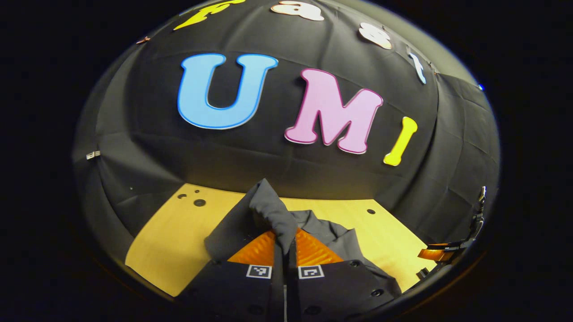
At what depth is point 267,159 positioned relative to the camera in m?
0.523

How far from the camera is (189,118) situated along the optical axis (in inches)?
15.08

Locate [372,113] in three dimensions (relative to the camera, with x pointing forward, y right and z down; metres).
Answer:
(0.457, 0.339, -0.227)

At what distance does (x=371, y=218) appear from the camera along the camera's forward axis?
57.8cm

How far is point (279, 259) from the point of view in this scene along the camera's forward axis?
3.09 inches

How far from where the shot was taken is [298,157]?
0.531m

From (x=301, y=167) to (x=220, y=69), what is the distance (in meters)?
0.507

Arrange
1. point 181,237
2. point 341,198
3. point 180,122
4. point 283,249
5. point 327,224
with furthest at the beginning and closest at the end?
point 341,198, point 327,224, point 180,122, point 181,237, point 283,249

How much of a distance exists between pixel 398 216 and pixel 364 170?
539 millimetres

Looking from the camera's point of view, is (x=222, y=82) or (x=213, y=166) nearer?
(x=222, y=82)

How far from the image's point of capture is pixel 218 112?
39.9 cm

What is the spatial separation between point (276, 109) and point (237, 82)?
16.9cm

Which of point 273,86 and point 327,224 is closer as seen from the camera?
point 273,86

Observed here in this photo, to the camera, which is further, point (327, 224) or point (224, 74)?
point (327, 224)

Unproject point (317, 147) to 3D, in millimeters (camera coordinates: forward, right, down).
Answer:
(515, 115, -68)

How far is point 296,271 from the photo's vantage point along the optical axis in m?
0.062

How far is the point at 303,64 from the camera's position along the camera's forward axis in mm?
363

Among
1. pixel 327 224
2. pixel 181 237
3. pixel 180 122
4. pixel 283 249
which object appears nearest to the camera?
pixel 283 249

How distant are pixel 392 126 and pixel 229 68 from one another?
27.51 inches

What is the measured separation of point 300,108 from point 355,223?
1.912 ft

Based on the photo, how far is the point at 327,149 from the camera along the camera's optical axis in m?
0.523

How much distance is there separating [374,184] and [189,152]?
88.9 centimetres

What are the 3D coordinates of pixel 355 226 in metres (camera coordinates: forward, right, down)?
(0.514, 0.300, 0.309)
